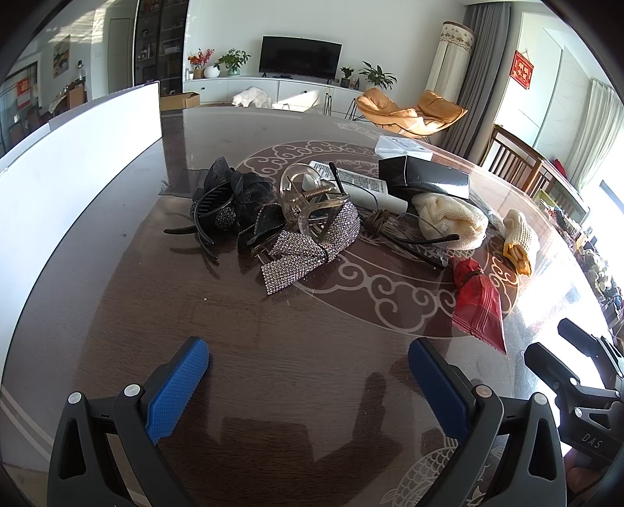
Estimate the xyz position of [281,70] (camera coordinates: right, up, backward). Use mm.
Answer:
(-278, 2338, -2072)

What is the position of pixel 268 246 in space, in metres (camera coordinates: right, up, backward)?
(-0.022, 0.014, -0.143)

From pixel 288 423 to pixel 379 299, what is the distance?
9.9 centimetres

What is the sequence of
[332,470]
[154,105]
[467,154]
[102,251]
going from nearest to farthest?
[332,470] → [102,251] → [154,105] → [467,154]

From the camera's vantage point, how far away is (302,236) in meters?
0.139

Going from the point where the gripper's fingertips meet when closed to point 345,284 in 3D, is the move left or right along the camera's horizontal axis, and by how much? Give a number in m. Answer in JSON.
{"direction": "right", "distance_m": 0.027}

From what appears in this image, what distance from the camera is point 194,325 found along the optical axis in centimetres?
12.4

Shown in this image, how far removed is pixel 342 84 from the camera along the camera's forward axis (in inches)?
85.19

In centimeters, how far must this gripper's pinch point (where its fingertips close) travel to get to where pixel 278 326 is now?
1.6

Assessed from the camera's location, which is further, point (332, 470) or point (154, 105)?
point (154, 105)

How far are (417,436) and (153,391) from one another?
0.131 metres

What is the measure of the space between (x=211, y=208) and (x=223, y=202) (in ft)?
0.034

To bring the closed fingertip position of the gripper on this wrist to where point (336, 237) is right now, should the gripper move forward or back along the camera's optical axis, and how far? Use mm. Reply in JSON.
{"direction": "forward", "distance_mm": 24}

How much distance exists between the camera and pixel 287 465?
0.085 meters

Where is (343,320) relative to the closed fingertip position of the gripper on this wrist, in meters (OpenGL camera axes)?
(0.023, 0.004, -0.012)

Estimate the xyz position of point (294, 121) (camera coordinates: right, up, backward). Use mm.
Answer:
(-21, 293, -407)

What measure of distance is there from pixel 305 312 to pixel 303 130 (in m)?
0.352

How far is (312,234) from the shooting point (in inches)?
5.75

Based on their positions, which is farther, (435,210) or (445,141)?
(445,141)

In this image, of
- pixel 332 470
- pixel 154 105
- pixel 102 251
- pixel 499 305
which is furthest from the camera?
pixel 154 105

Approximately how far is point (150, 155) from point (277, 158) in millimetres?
185

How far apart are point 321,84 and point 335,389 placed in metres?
2.891

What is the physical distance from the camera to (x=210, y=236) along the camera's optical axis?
166 mm

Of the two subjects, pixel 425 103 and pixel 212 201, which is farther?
pixel 425 103

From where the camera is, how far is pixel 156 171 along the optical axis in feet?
0.748

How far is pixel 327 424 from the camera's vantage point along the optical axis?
101 millimetres

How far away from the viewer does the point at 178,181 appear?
8.49 inches
